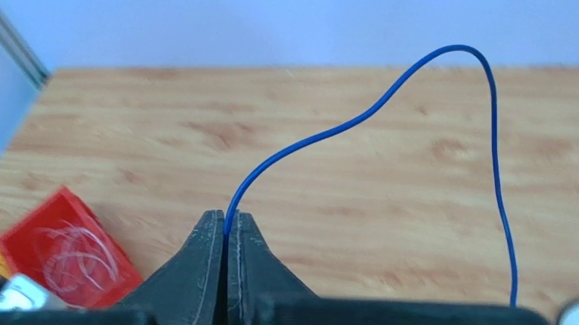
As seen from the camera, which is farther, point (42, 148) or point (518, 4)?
point (42, 148)

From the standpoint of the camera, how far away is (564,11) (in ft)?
2.12

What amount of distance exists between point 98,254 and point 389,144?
16.95 inches

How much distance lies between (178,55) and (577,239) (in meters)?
0.64

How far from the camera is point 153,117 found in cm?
80.6

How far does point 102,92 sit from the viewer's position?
871mm

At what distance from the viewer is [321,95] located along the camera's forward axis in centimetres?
76.6

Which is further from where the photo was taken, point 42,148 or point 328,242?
point 42,148

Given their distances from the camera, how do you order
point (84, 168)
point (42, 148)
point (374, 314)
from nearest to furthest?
point (374, 314), point (84, 168), point (42, 148)

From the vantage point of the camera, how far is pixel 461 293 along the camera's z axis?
554 millimetres

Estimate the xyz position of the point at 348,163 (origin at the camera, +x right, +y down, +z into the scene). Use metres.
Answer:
(0.077, 0.001, 0.681)

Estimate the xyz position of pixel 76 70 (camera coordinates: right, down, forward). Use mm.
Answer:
(-426, -184, 929)

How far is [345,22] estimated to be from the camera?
2.371 ft

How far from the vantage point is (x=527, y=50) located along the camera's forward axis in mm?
704

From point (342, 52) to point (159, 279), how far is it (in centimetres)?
71.5

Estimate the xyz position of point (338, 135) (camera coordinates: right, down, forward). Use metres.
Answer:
(0.067, -0.039, 0.713)

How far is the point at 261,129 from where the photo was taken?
29.46 inches

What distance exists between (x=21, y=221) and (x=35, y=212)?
2.2cm

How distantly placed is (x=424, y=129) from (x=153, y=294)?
649 mm

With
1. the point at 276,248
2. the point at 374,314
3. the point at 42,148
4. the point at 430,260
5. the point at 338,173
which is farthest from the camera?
the point at 42,148

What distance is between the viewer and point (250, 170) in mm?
704

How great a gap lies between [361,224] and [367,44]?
0.28 metres

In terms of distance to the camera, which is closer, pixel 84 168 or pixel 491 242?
pixel 491 242
